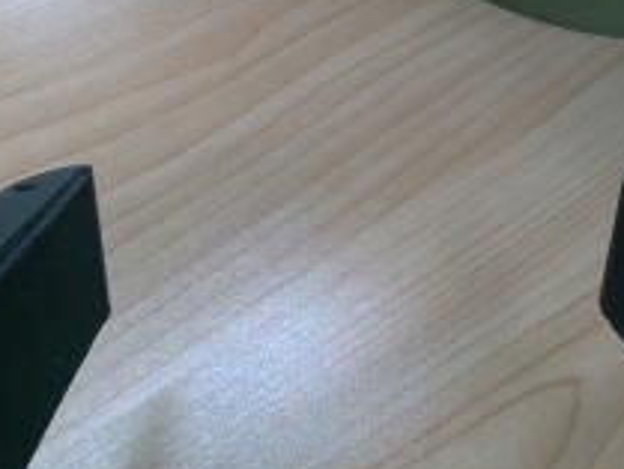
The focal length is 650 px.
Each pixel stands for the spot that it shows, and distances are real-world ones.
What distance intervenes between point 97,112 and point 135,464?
0.090m

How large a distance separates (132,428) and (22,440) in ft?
0.162

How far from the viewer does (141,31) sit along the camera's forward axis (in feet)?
0.606

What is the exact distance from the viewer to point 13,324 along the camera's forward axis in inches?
2.99

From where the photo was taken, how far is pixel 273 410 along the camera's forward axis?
0.425 feet

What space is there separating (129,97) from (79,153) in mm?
22

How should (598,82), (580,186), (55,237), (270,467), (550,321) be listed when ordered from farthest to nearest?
(598,82)
(580,186)
(550,321)
(270,467)
(55,237)

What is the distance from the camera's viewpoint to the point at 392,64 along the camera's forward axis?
184 mm

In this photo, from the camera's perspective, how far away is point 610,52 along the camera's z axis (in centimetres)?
19.3

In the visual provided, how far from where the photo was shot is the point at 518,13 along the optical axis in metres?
0.199

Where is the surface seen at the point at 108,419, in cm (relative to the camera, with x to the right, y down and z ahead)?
(-3.9, 3.6, 12.7)

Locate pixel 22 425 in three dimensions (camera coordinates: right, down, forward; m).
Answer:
(-0.035, 0.023, 0.078)

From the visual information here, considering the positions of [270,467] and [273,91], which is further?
[273,91]

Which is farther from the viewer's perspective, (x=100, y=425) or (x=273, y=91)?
(x=273, y=91)

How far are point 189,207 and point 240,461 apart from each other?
60 mm

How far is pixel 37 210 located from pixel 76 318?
17 mm

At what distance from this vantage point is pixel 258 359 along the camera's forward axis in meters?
0.135

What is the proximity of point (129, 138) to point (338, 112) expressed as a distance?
0.055 meters

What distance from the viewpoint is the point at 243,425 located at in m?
0.128

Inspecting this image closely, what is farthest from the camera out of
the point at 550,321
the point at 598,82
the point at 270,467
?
the point at 598,82

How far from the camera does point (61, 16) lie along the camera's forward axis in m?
0.185

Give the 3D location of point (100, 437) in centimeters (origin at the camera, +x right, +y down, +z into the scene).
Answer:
(-4.1, 3.9, 12.5)

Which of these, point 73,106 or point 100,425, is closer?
point 100,425
